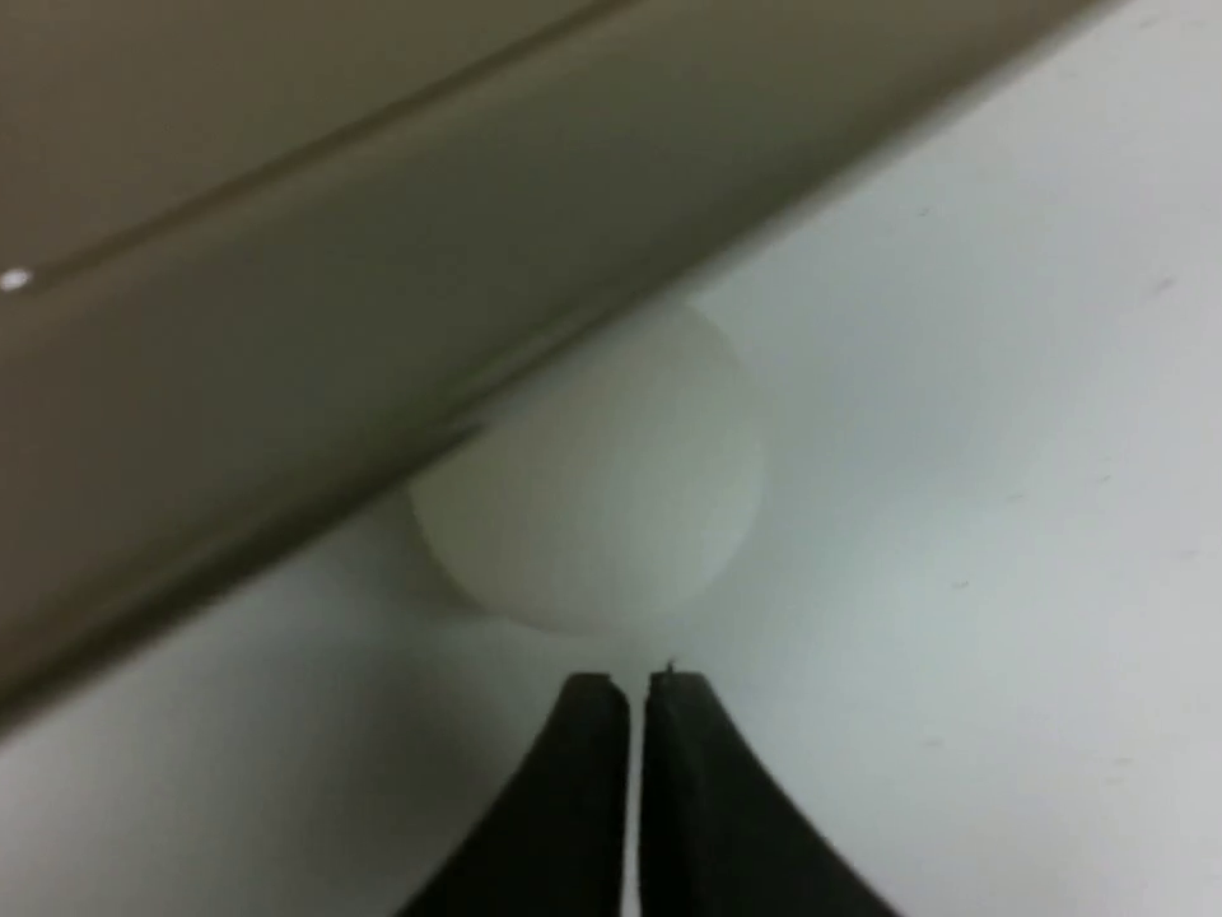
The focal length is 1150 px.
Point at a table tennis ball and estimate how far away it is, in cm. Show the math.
Position in the image: (589, 507)
Endpoints: (540, 393), (691, 599)
Apparent size = sqrt((691 - 540)^2 + (599 - 393)^2) = 255 px
True size: about 3.5 cm
Distance from the camera = focal length * true size / apparent size = 1150 * 3.5 / 255 = 15.8 cm
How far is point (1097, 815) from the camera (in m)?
0.162
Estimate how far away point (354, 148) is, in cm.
16.7
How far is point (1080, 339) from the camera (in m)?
0.194
